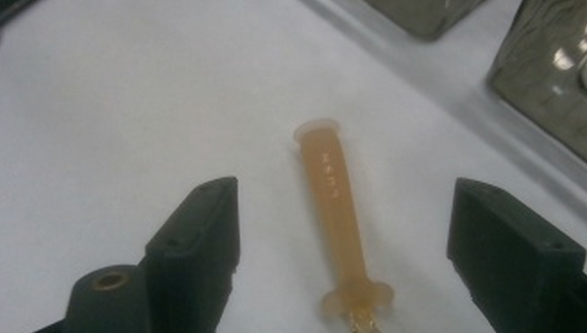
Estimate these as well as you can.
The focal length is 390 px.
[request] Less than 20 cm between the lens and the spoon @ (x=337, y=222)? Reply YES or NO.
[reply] YES
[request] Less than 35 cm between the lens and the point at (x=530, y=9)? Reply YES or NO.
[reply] YES
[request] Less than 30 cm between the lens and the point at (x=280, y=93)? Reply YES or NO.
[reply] YES
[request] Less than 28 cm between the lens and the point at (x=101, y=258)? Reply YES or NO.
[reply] YES
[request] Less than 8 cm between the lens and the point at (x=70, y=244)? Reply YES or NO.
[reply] NO
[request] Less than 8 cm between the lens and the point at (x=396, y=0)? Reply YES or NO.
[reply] NO
